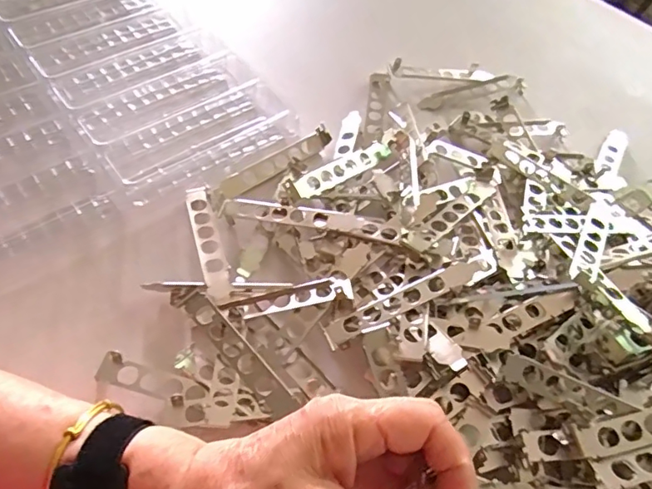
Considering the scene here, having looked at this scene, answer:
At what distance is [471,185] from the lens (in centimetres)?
44.4

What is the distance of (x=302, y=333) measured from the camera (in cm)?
36.5

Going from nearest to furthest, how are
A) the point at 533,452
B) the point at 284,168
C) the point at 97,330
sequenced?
the point at 533,452, the point at 97,330, the point at 284,168

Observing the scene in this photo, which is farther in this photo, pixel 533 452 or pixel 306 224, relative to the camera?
pixel 306 224

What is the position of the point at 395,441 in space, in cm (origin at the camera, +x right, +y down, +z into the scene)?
(3.2, 9.1, 24.0)

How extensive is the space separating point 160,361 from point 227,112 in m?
0.256

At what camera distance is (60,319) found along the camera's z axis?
368 millimetres

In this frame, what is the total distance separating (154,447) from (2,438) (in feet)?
0.242

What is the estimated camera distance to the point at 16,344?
1.159 feet

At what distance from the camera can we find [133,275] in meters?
0.395

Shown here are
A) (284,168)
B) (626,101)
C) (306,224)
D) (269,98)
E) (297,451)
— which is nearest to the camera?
(297,451)

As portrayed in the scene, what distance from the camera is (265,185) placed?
457mm

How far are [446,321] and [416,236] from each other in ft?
0.231

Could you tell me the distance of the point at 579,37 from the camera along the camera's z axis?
63.4 cm

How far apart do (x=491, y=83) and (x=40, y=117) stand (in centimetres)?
45.0

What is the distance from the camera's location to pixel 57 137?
472 millimetres

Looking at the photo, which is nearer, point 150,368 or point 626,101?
point 150,368

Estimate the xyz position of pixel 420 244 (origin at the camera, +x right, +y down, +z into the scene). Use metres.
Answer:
(0.071, 0.000, 0.389)

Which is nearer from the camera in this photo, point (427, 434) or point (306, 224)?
point (427, 434)

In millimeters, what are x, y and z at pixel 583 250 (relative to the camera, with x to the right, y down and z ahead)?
(189, 5, 380)

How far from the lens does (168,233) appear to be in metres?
0.418

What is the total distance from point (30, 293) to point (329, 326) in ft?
0.721

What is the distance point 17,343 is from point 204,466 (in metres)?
0.193
